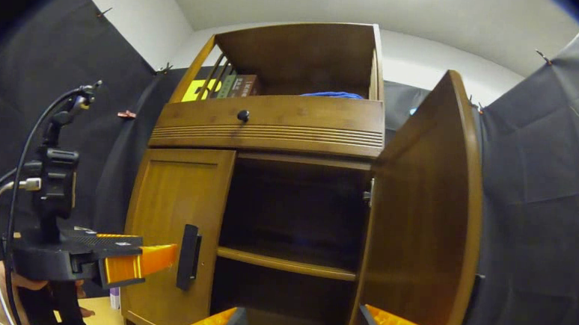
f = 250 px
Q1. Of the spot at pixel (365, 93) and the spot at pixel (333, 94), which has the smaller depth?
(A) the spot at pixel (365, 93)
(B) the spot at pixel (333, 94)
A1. (B) the spot at pixel (333, 94)

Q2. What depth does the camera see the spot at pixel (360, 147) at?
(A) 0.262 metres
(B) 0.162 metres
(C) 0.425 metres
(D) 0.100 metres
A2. (C) 0.425 metres

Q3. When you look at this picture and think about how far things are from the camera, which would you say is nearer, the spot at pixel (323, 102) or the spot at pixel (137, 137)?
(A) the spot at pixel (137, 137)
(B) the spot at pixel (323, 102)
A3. (B) the spot at pixel (323, 102)

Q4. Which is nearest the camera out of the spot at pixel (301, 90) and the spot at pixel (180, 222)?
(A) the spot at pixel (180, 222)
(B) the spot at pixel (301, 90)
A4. (A) the spot at pixel (180, 222)

